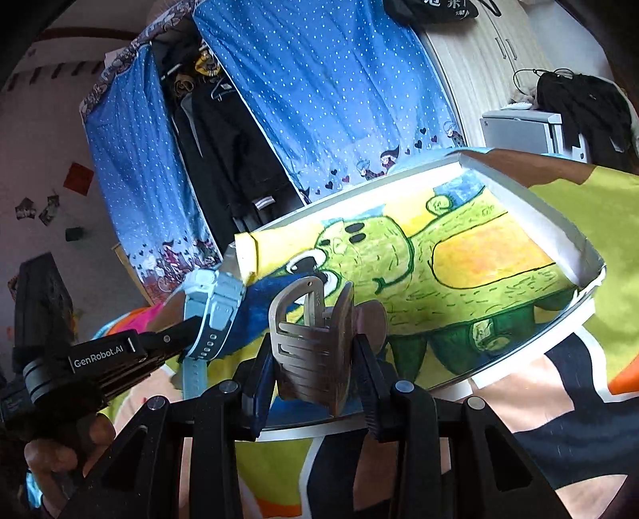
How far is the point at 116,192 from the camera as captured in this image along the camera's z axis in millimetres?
902

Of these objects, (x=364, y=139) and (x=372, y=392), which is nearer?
(x=372, y=392)

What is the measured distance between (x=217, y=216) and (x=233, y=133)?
1.140ft

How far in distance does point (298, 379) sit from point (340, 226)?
0.24 meters

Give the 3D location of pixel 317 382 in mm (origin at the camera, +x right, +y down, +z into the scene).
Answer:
(1, 38, 85)

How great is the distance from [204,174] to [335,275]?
849mm

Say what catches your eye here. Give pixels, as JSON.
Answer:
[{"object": "tray", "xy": [558, 239]}]

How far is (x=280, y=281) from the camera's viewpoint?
275 mm

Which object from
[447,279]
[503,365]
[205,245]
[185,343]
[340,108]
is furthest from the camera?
[205,245]

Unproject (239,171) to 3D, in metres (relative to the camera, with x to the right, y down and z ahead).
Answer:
(-0.293, -0.412, 0.855)

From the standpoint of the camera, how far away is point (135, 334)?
9.9cm

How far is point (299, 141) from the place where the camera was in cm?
74.1

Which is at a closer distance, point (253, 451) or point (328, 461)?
point (328, 461)

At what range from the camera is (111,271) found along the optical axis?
1384 mm

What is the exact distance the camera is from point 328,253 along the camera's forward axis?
0.899ft

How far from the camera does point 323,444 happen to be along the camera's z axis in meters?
0.14

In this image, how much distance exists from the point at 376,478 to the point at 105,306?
232.0cm

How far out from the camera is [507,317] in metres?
0.14
